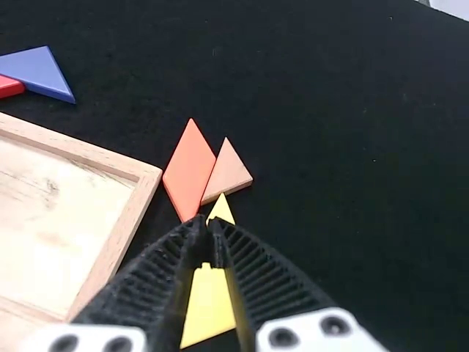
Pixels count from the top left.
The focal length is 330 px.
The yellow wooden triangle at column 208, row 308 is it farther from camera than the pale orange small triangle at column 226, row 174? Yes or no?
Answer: no
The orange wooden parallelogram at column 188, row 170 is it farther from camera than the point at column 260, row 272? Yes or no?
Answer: yes
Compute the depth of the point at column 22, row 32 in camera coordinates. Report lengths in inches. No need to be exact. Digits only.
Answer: 9
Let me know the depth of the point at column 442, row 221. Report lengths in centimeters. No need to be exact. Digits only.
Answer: 21
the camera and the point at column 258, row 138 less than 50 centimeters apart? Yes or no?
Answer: yes
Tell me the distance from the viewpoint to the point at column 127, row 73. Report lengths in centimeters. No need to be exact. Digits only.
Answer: 22
